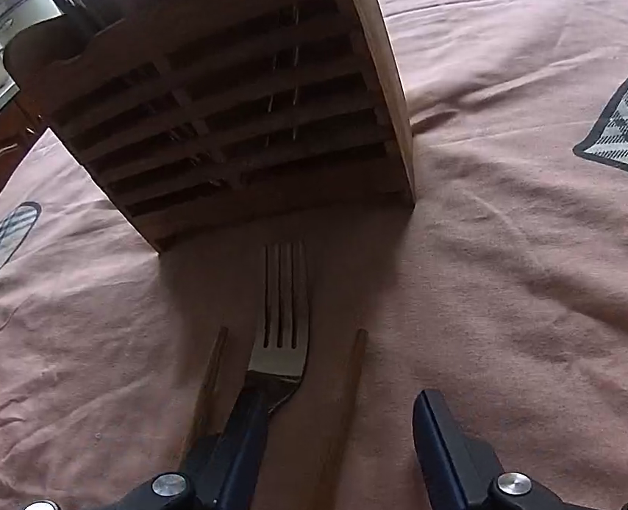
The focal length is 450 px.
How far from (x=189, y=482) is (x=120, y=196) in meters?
0.166

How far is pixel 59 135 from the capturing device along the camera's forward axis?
181 mm

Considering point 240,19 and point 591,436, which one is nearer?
point 591,436

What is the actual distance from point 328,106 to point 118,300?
143 mm

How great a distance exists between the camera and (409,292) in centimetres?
16.0

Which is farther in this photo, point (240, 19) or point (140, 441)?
point (140, 441)

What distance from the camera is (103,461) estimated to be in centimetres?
15.6

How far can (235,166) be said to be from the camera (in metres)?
0.188

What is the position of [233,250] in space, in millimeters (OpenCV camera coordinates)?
(-37, -2, 208)

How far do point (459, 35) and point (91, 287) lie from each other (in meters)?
0.288

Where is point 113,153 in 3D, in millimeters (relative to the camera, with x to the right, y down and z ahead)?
(-91, -47, 187)

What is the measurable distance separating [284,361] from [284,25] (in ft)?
0.381

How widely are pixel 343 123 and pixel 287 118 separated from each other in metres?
0.021

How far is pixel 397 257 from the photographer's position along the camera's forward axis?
0.172 metres

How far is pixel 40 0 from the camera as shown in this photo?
4.128ft

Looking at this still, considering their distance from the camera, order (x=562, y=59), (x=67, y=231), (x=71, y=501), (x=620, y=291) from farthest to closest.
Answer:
1. (x=67, y=231)
2. (x=562, y=59)
3. (x=71, y=501)
4. (x=620, y=291)

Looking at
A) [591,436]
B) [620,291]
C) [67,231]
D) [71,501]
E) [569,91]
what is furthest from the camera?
[67,231]

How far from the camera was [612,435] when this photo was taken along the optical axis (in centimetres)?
9.8

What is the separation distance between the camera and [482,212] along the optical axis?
172 millimetres

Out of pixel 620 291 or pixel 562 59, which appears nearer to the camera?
pixel 620 291

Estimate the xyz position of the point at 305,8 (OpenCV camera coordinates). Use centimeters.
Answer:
(-0.4, -8.0, 13.2)

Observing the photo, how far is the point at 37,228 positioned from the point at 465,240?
32.6cm

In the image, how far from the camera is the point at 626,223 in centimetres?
14.0
